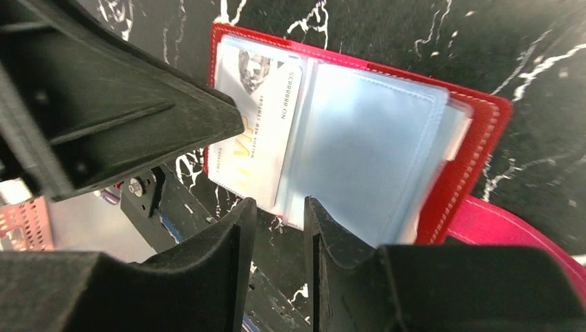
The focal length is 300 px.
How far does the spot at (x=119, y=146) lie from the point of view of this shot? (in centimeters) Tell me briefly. The depth of the spot at (x=119, y=146) is 13.4 cm.
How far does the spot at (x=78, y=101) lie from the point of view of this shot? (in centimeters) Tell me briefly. The depth of the spot at (x=78, y=101) is 12.0 cm.
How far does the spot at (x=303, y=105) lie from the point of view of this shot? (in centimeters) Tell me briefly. The depth of the spot at (x=303, y=105) is 15.2 cm.
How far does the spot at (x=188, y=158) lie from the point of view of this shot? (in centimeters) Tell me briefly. The depth of the spot at (x=188, y=158) is 23.8 cm.
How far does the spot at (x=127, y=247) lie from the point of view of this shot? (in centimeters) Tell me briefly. The depth of the spot at (x=127, y=247) is 38.6 cm.
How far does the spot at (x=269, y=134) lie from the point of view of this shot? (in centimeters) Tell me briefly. The depth of the spot at (x=269, y=134) is 16.8 cm.
